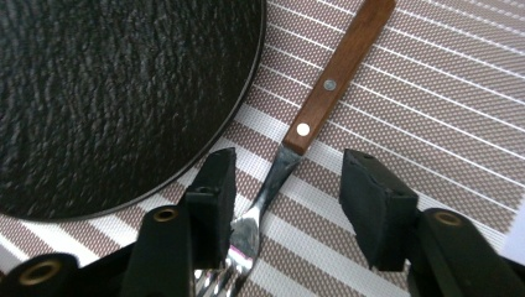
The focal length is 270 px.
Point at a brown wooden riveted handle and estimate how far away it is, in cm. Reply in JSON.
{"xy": [374, 12], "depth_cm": 14.5}
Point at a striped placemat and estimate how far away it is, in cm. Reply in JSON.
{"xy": [429, 113], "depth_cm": 13.9}
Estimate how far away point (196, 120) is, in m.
0.136
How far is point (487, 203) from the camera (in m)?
0.127
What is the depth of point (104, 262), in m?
0.064
